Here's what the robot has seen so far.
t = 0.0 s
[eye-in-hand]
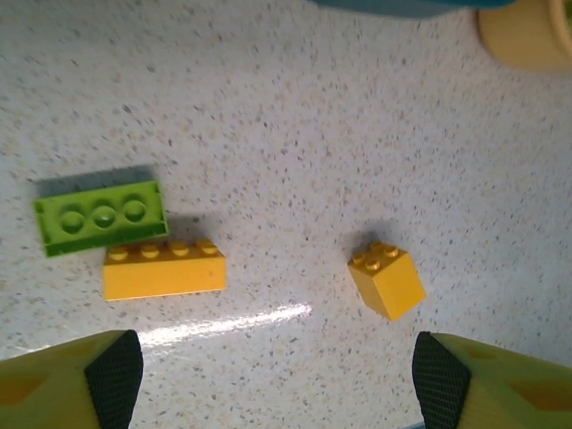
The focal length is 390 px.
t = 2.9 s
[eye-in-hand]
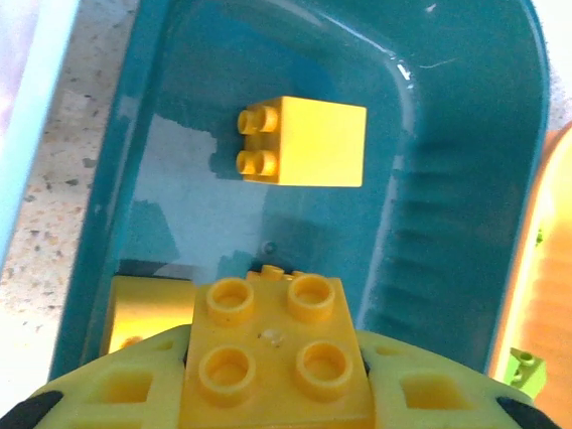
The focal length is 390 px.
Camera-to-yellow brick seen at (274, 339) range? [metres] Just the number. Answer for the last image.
0.067
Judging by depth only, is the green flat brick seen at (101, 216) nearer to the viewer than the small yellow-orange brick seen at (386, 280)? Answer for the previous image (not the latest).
Yes.
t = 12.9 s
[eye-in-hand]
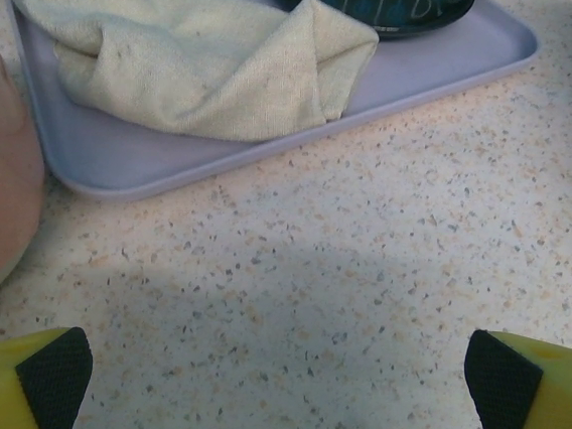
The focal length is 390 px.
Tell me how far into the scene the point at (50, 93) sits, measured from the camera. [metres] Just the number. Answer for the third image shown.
0.206
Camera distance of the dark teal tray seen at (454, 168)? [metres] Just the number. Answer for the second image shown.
0.192
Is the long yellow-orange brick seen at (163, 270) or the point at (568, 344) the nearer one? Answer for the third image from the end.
long yellow-orange brick seen at (163, 270)
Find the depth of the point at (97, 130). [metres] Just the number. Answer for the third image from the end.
0.210
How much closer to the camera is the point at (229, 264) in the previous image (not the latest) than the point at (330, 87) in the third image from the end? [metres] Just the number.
0.089
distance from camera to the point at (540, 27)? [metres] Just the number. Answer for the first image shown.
0.246
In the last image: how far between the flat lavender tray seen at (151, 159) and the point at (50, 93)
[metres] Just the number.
0.078
